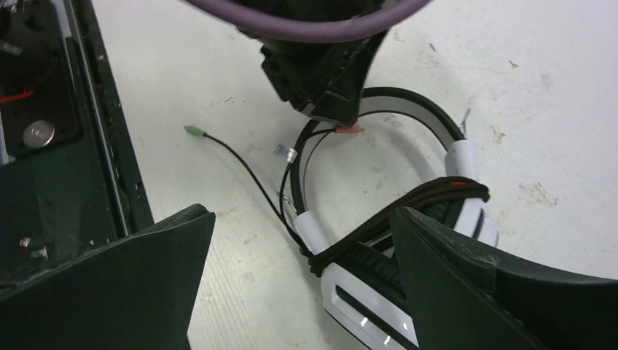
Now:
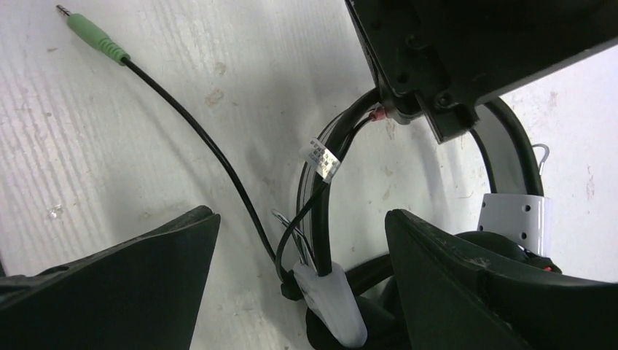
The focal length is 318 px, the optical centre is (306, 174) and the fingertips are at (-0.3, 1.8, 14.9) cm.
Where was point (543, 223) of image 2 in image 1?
[467, 158]
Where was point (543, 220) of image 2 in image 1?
[467, 156]
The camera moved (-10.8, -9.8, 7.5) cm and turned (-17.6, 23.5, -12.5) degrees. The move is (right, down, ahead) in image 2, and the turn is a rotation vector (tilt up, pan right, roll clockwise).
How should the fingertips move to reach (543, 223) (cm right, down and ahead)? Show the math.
Match in image 1: (467, 158)
Lens distortion: small
Without the rotation = (467, 158) rotated by (17.6, -23.5, 12.5) degrees = (339, 83)
Parallax in x = 339 - 543 = -204 px
Pixels from centre = 339 - 306 = 33 px
Depth = (focal length × move right - pixels from centre × move ahead) / parallax = (318 × (-10.8) - 33 × 7.5) / (-204) = (-3434.4 - 247.5) / (-204) = -3681.9 / (-204) = 18.0 cm
Right of the camera ≈ 13.6 cm
Down from the camera ≈ 2.8 cm
Offset = (right, down, depth) - fingertips = (13.6, 2.8, 18.0) - (-0.3, 1.8, 14.9) = (13.9, 1.0, 3.1) cm
Between the fingers? no
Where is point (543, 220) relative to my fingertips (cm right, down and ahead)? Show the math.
Match in image 1: (467, 156)
Lens distortion: small
Without the rotation = (467, 156) rotated by (17.6, -23.5, 12.5) degrees = (339, 81)
Parallax in x = 339 - 543 = -204 px
Pixels from centre = 339 - 306 = 33 px
Depth = (focal length × move right - pixels from centre × move ahead) / parallax = (318 × (-10.8) - 33 × 7.5) / (-204) = (-3434.4 - 247.5) / (-204) = -3681.9 / (-204) = 18.0 cm
Right of the camera ≈ 13.6 cm
Down from the camera ≈ 2.7 cm
Offset = (right, down, depth) - fingertips = (13.6, 2.7, 18.0) - (-0.3, 1.8, 14.9) = (13.9, 0.9, 3.1) cm
Between the fingers? no
